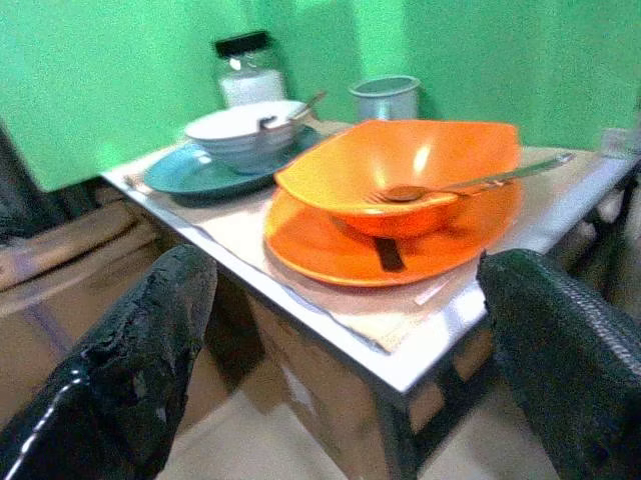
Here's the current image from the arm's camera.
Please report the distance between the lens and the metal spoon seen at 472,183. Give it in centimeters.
26.3 cm
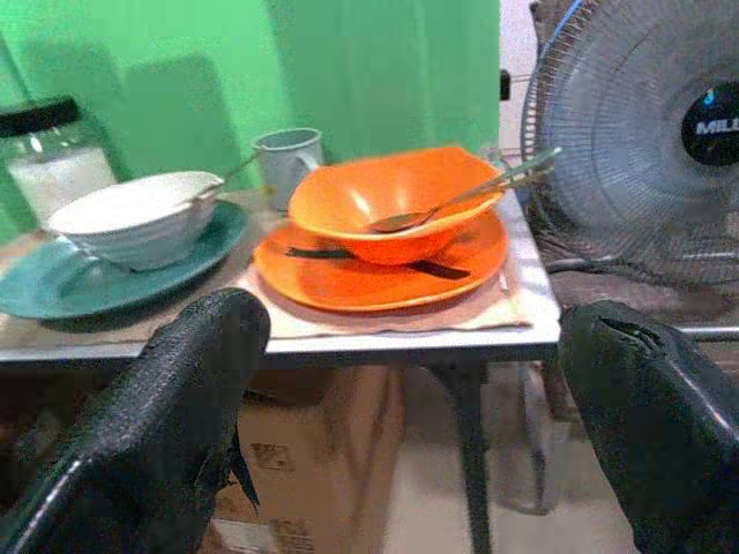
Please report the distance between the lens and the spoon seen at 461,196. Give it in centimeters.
41.3 cm
